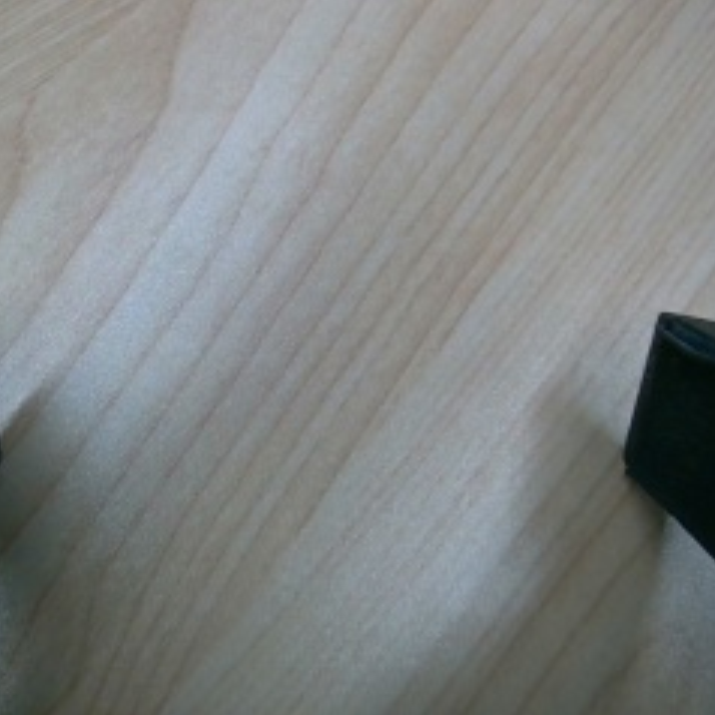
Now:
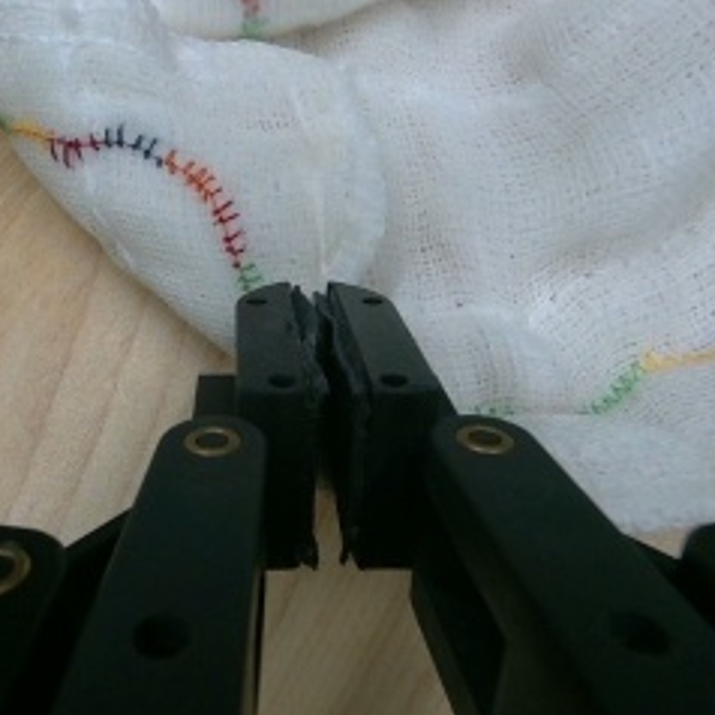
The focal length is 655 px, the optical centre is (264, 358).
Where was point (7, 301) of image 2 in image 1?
[47, 137]
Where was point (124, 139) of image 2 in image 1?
out of view
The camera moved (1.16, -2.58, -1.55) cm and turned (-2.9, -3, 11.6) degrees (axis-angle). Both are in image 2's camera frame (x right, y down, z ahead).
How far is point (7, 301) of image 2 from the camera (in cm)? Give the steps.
Same point in image 1: (47, 137)
Lens distortion: small
Corrected for the turn = (47, 137) rotated by (2.9, 3, -11.6) degrees = (38, 149)
Shift in y = 149 - 301 = -152 px
Pixels from centre = 149 - 358 = -209 px
Depth = (focal length * move down - pixels from centre * move ahead) / shift = (655 * (-2.58) - (-209) * (-1.55)) / (-152) = (-1689.9 - 323.95) / (-152) = -2013.85 / (-152) = 13.2 cm
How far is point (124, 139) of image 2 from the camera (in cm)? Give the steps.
Same point in image 1: out of view, so can't triangulate
Depth by eye: about 10.9 cm
